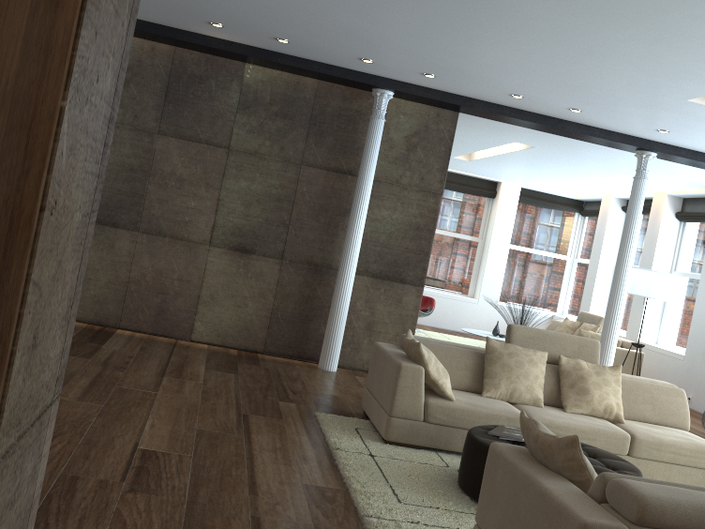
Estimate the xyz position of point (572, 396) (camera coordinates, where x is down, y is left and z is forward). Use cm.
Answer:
(100, -167, 634)

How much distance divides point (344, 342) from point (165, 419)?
363cm

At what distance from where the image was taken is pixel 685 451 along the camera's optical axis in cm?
607

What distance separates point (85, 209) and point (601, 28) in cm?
474

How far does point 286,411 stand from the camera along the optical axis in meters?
6.24

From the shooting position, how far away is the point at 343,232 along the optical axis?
869cm

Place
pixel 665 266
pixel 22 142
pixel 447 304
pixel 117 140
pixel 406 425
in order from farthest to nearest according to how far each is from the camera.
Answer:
pixel 447 304
pixel 665 266
pixel 117 140
pixel 406 425
pixel 22 142

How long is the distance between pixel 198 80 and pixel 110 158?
1.18 metres

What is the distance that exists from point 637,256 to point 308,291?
7.67m

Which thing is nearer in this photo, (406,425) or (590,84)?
(406,425)

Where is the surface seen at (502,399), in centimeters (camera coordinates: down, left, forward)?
(101, -113, 625)

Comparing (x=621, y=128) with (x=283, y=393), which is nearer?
(x=283, y=393)

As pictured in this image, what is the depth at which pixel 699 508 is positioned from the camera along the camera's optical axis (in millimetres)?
2877

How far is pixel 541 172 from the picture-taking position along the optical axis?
13220mm

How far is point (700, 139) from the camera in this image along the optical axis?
812cm

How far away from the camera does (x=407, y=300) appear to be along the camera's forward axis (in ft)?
29.0

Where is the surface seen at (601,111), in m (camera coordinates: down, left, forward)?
(-1.44, -2.34, 7.75)

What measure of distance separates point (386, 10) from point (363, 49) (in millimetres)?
1345

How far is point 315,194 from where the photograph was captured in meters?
8.62

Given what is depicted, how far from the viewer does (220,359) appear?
7.85 meters

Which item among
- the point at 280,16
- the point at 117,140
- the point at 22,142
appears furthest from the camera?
the point at 117,140

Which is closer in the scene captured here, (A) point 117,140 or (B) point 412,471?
(B) point 412,471

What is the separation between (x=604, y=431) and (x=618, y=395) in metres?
0.55
